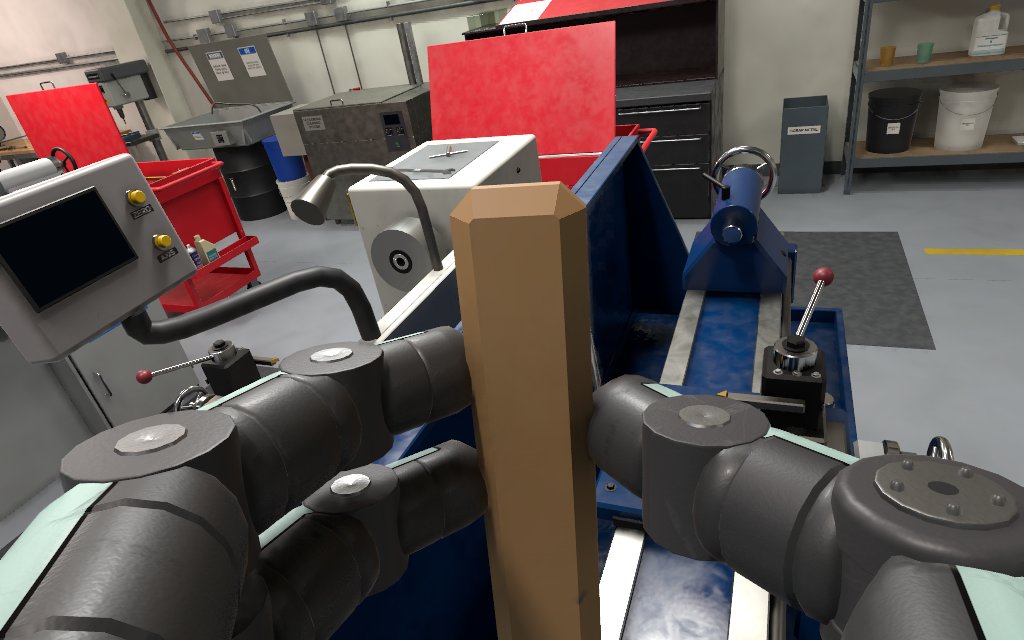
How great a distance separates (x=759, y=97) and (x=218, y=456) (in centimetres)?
509.8

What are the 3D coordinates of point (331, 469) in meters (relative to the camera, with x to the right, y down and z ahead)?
(-0.033, 0.028, 0.113)

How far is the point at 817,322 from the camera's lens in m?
1.758

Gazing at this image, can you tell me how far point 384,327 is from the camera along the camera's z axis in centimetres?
115.3

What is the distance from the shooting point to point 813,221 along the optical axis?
394.8cm

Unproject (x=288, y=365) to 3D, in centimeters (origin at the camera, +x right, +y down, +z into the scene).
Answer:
(-4.5, 0.9, 12.4)

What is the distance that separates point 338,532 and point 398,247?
158.2 centimetres

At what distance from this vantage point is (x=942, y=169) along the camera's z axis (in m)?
4.339

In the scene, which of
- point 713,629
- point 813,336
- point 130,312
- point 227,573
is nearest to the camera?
point 227,573

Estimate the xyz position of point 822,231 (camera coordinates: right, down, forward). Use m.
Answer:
(1.922, -0.548, 3.803)

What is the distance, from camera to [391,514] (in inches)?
5.22

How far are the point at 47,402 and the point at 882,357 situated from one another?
12.104ft

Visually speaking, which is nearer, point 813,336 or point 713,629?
point 713,629

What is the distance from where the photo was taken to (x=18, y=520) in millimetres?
2601

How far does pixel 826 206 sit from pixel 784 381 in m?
3.865

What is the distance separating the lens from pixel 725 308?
1.352m

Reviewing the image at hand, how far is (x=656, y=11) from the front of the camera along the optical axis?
4.423m

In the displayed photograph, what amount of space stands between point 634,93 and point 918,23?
6.104 ft

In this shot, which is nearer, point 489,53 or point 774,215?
point 489,53

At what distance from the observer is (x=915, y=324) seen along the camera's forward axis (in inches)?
110.77

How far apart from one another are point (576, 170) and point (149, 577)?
8.784 ft

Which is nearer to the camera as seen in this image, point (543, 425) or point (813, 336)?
point (543, 425)

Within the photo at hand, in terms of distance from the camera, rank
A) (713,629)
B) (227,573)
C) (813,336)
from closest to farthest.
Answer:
(227,573) < (713,629) < (813,336)
